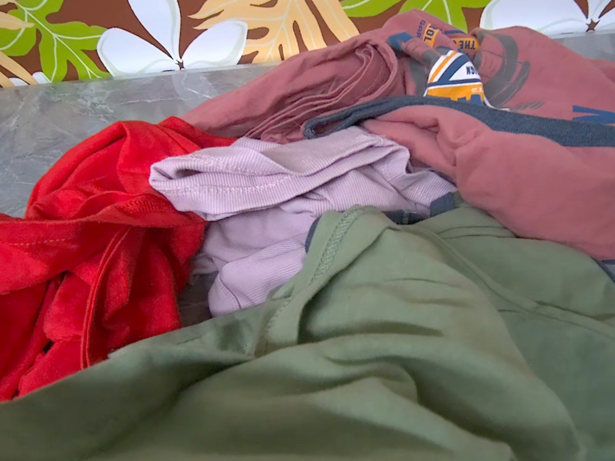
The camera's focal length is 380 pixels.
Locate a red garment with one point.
column 27, row 280
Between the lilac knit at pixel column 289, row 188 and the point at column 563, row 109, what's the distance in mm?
209 mm
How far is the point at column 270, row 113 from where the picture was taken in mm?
337 mm
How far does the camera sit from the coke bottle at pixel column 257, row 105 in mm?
not in frame
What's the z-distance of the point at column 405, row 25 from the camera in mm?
338 mm
